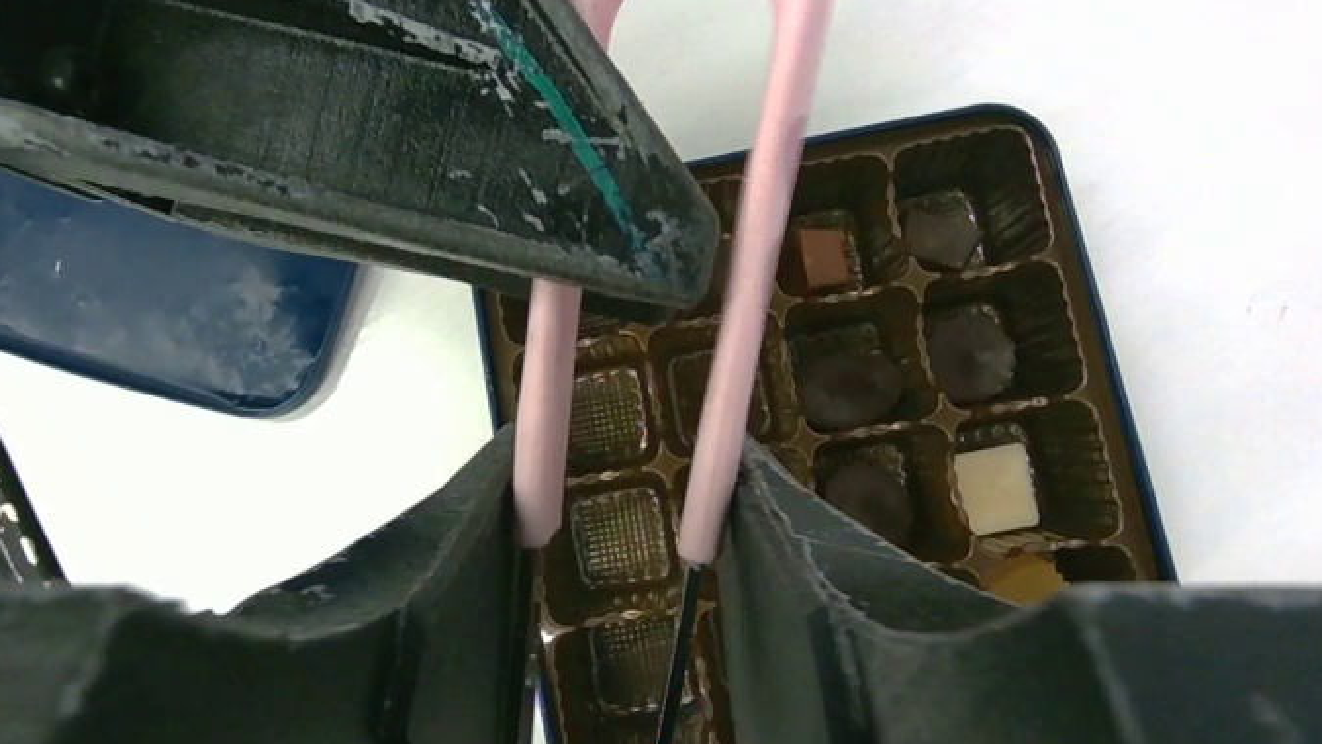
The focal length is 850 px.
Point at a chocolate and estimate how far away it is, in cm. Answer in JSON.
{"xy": [972, 349], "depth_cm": 28.1}
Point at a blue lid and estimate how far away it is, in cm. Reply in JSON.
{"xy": [192, 316], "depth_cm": 32.5}
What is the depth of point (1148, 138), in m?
0.311
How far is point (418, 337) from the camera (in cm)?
32.0
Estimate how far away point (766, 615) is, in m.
0.093
